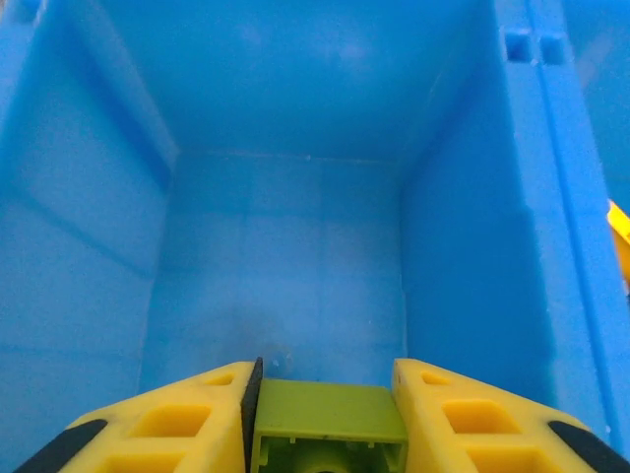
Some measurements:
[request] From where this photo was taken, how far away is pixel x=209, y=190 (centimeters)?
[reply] 20.8 centimeters
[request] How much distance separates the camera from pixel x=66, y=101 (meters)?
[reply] 0.118 meters
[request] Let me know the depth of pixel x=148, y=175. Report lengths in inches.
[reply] 7.0 inches
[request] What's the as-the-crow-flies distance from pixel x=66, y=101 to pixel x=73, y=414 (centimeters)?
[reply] 10.1 centimeters
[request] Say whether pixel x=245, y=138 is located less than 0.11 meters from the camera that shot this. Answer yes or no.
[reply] no
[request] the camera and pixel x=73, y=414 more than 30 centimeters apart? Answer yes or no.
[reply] no
